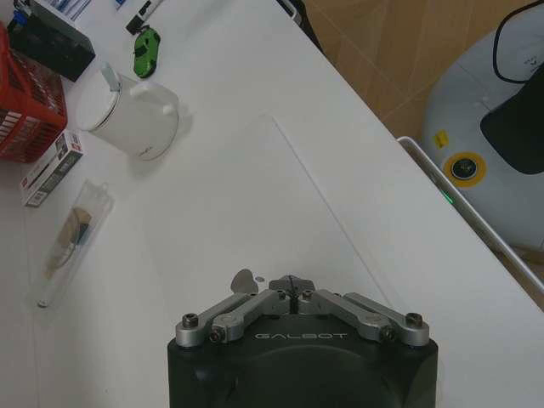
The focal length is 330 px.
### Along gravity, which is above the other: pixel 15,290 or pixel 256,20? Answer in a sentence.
The one that's higher is pixel 15,290.

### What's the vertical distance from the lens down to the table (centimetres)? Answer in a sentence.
The lens's height over the table is 29.3 cm.

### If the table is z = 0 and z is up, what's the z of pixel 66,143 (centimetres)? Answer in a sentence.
Relative to the table, the height of pixel 66,143 is 2.2 cm.

